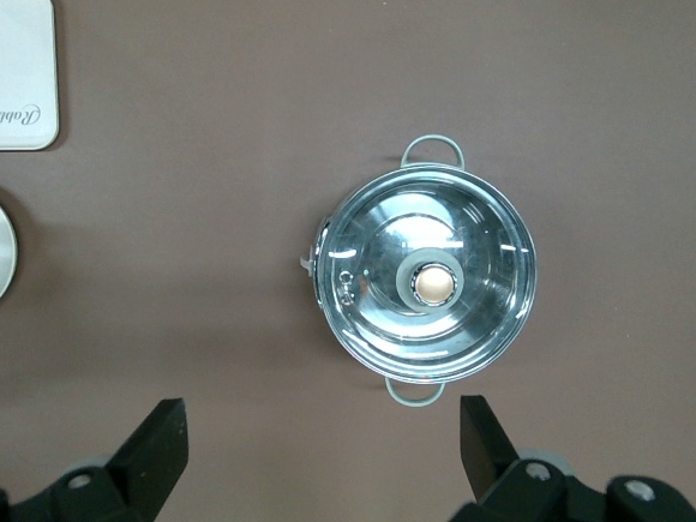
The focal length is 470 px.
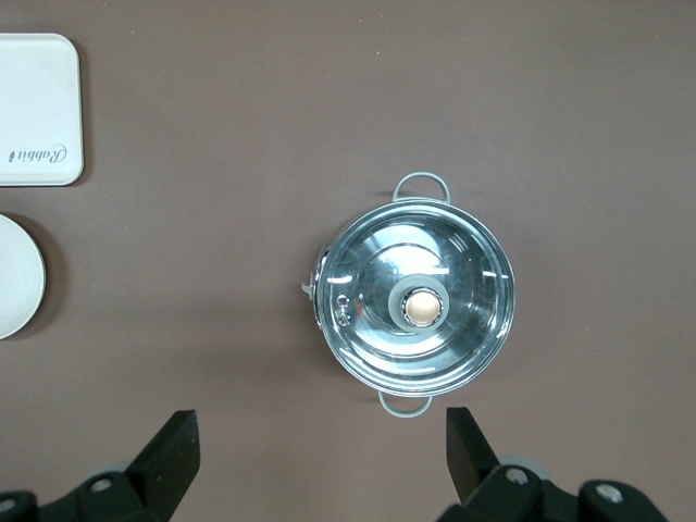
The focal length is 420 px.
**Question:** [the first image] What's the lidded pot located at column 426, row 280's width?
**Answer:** Somewhere near 242 millimeters.

